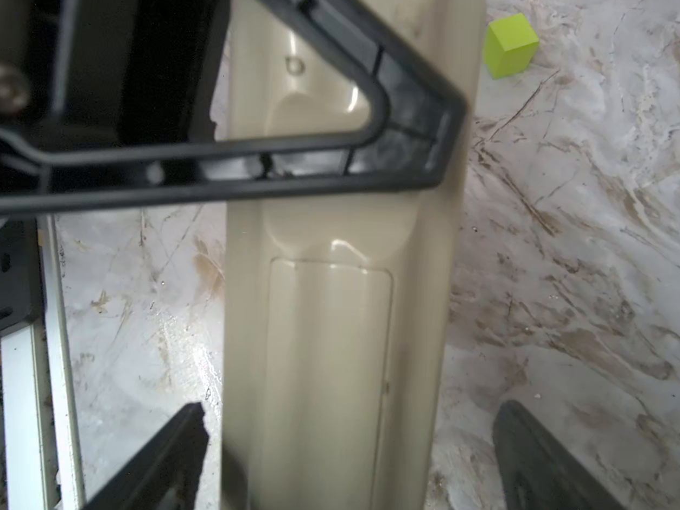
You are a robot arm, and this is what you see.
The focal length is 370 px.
Operator: If the remote control were pushed straight away from the green cube at (510, 46), which way would it move from the camera's view, left or right?
Robot: left
Operator: In standard image pixel coordinates, would the check x(the remote control) < x(the green cube at (510, 46)) pass?
Robot: yes
Operator: A robot must reject the incorrect claim about distance to the camera. Which does it reject: the green cube at (510, 46) is nearer or the remote control is nearer?
Robot: the green cube is nearer
Operator: Suppose a radar at the camera lens pinged once. Would the echo off the green cube at (510, 46) arrive before the echo off the remote control?
Robot: no
